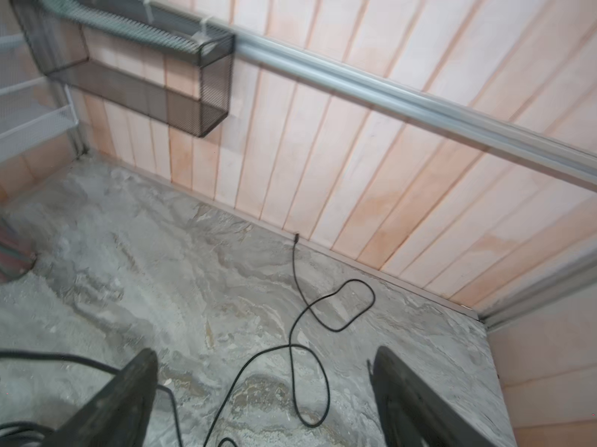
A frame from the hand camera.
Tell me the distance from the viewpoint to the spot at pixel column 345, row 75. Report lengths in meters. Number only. 0.411
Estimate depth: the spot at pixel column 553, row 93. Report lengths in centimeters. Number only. 41.8
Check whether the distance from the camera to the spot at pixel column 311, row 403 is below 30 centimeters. no
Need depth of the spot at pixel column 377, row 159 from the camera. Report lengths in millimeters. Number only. 533
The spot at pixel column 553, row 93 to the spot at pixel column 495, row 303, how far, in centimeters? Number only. 46.1
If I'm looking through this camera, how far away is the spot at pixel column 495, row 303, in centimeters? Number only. 69.0
